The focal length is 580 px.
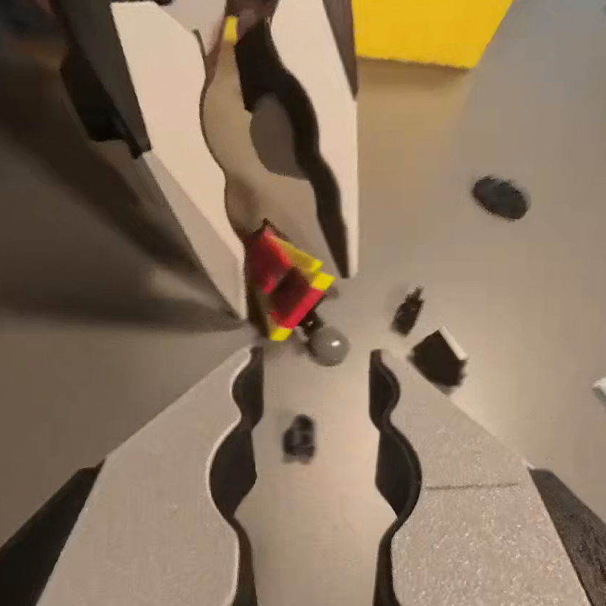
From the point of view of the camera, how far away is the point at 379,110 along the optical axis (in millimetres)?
365

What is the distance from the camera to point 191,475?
9.1 cm

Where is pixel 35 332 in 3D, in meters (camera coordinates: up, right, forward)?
(-0.012, -0.090, 0.198)

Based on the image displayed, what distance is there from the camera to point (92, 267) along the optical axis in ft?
0.735

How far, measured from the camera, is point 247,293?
231 mm

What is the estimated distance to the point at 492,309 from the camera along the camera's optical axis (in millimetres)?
264

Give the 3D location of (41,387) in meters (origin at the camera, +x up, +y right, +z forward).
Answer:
(-0.029, -0.083, 0.183)

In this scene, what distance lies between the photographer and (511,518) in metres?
0.080

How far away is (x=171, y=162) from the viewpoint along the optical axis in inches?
7.76

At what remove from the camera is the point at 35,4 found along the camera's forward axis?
24.5 cm

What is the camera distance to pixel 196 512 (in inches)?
3.24

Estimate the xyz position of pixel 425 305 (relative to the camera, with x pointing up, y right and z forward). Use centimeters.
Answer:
(-0.4, 5.4, 25.4)
